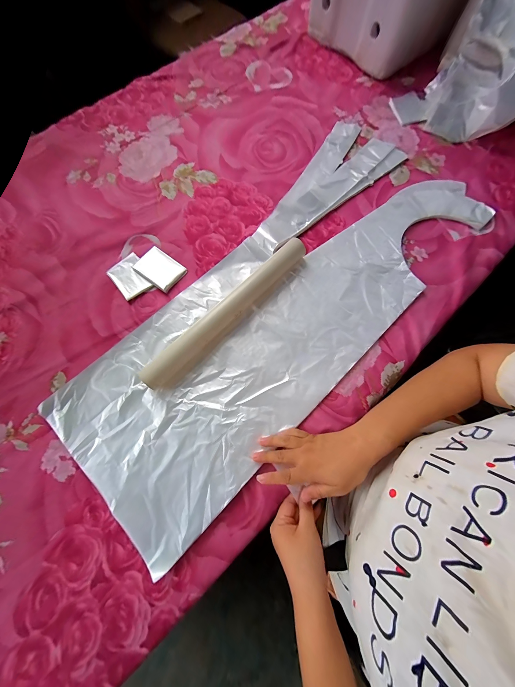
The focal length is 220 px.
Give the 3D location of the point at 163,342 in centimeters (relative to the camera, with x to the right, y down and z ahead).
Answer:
(-16.4, -0.1, 39.0)

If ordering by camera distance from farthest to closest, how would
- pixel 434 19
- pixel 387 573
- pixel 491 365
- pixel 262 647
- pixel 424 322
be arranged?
pixel 262 647, pixel 434 19, pixel 424 322, pixel 491 365, pixel 387 573

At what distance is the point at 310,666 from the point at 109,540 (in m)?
0.28

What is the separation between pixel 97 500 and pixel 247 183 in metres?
0.65

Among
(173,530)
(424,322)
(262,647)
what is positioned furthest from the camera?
(262,647)

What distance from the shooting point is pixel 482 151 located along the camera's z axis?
0.51 m

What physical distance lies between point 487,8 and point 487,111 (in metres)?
0.20

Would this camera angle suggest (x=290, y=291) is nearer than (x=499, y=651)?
No

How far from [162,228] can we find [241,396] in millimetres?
378

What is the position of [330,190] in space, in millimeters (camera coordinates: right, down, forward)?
(157, -327, 481)

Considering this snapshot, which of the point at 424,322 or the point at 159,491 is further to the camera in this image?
the point at 424,322

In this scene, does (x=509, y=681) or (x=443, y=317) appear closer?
(x=509, y=681)

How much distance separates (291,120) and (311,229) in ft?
1.02

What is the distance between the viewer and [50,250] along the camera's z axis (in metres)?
0.45

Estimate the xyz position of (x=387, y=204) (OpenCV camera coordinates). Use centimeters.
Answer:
(26.7, -28.5, 46.1)

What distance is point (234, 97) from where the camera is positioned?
1.858 ft

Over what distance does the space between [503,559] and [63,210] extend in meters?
0.79

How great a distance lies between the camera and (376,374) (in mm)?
387

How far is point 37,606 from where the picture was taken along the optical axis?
299mm

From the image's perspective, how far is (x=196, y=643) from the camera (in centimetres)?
72.8

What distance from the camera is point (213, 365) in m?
0.38

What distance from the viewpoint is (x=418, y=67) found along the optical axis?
1.968 ft

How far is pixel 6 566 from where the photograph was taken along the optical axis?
314mm
